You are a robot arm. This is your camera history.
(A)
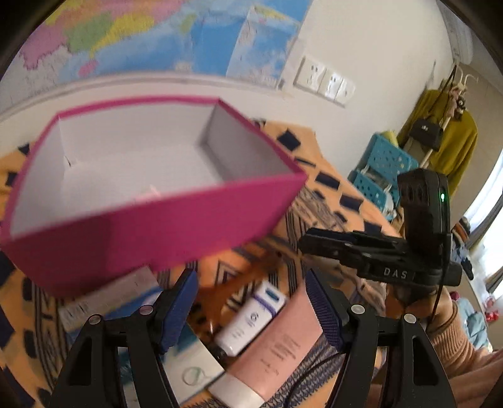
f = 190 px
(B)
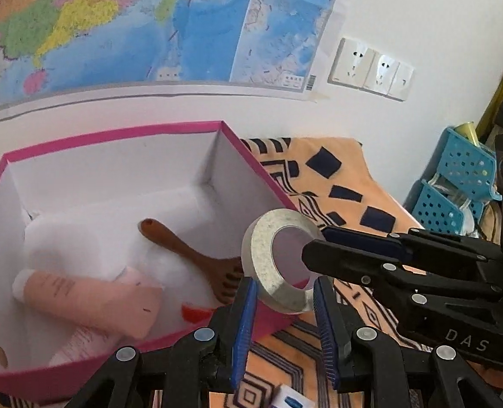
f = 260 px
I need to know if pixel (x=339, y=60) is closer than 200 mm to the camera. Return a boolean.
false

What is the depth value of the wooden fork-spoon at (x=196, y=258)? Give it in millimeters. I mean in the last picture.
around 282 mm

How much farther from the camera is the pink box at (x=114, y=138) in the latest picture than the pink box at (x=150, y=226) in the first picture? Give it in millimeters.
148 mm

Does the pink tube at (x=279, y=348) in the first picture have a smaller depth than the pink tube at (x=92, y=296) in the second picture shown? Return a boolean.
true

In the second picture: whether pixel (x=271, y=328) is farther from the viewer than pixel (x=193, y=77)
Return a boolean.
false

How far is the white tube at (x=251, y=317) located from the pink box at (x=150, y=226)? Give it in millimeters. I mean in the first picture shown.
around 118 mm

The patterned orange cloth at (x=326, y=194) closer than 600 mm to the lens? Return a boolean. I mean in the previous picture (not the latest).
true

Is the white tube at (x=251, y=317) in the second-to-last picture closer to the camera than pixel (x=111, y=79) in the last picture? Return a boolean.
true

